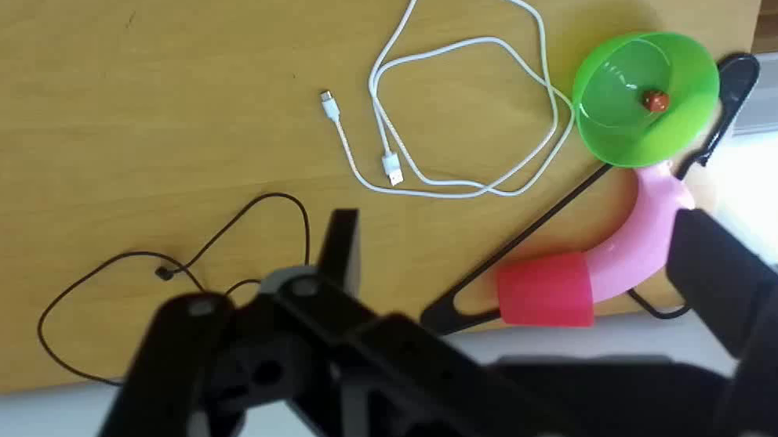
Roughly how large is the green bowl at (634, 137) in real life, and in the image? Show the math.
Physical span ≈ 11.6 cm
Edges: (637, 33), (657, 162)
Span in the image = √((657 − 637)² + (162 − 33)²) = 131 px
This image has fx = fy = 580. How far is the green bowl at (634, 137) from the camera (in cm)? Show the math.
Depth = focal length × physical span ÷ span in the image = 580 × 11.6 ÷ 131 = 51.4 cm
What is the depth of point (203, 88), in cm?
48.1
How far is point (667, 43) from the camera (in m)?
0.487
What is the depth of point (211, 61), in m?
0.470
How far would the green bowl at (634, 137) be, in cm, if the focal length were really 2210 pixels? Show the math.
Depth = focal length × physical span ÷ span in the image = 2210 × 11.6 ÷ 131 = 195.7 cm
